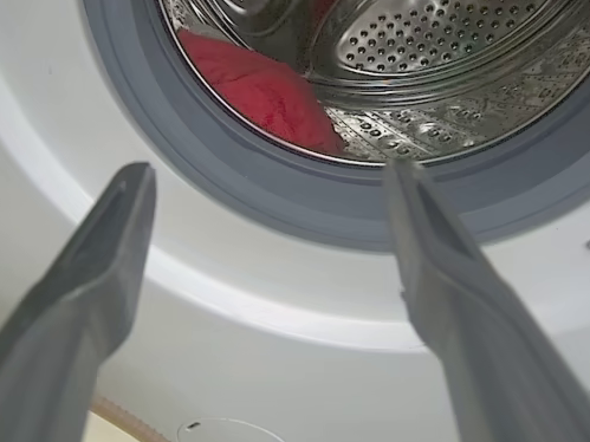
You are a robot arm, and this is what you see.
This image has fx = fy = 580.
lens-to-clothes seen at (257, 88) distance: 0.512 m
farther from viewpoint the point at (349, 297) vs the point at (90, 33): The point at (349, 297)
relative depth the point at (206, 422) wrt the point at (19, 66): 0.202 m
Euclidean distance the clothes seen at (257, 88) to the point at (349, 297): 0.200 m
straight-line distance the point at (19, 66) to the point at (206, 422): 0.356 m
